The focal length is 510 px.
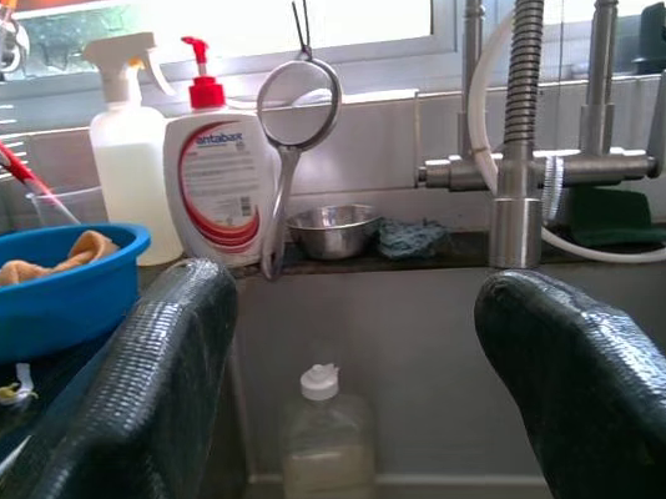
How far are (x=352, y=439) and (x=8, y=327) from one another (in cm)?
25.9

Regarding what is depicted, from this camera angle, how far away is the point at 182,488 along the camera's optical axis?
0.07 meters

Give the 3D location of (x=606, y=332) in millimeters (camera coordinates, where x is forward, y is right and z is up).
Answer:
(68, 37, -11)

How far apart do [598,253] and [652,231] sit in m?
0.05

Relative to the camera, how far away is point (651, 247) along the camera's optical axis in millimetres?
386

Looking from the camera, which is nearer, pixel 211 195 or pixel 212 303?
pixel 212 303

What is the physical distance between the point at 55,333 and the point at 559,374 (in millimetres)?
292

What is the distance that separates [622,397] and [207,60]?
41.3 centimetres

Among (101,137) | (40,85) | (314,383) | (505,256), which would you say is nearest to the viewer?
(505,256)

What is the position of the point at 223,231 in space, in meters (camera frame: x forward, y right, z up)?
(0.420, -0.092, 0.015)

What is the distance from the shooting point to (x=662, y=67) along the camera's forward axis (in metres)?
0.44

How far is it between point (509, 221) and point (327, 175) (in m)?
0.25

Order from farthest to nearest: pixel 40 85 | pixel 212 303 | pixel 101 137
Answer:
pixel 40 85 > pixel 101 137 > pixel 212 303

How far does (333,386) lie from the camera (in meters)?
0.38

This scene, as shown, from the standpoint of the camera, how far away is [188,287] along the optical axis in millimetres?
83

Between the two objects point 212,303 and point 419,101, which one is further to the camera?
point 419,101

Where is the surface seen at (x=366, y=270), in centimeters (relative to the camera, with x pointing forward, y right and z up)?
(41.6, 2.7, -1.7)

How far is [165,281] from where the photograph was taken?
8.5 centimetres

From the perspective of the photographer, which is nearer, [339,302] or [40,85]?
[339,302]

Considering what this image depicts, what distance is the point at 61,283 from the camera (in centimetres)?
27.5

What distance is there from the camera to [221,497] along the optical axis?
1.400 ft

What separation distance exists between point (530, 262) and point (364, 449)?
0.25 metres

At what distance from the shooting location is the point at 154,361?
62mm
